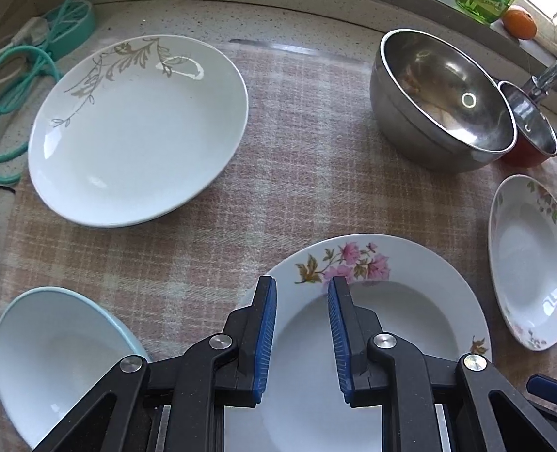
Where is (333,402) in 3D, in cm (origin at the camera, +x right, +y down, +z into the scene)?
(3.3, 11.4, 16.5)

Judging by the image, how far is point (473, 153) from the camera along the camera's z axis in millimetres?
174

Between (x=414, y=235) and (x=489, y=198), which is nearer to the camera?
(x=414, y=235)

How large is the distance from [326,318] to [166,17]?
40.2cm

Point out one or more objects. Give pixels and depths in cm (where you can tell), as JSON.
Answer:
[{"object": "rose plate", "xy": [531, 264], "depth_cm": 23.6}, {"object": "steel bowl", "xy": [444, 114], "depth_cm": 22.9}, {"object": "checked cloth", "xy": [308, 157], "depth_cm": 22.9}, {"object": "white leaf plate", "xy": [134, 138], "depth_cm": 21.0}, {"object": "blue bowl", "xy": [56, 356]}]

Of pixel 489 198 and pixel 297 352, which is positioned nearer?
pixel 297 352

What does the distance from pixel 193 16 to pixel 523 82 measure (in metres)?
0.59

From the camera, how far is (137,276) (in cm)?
18.4

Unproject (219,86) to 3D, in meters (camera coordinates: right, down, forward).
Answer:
(-0.049, -0.111, 0.217)

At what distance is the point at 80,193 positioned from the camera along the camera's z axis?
0.594 feet

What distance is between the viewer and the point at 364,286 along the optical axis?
0.607 feet

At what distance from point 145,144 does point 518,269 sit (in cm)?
36.5

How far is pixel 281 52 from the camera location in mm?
270

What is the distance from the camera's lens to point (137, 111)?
0.715 feet

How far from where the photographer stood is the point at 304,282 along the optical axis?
0.573 ft

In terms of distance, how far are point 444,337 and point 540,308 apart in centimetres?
15.4

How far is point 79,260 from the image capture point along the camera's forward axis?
17.9 centimetres

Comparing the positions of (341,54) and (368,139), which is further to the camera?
(341,54)
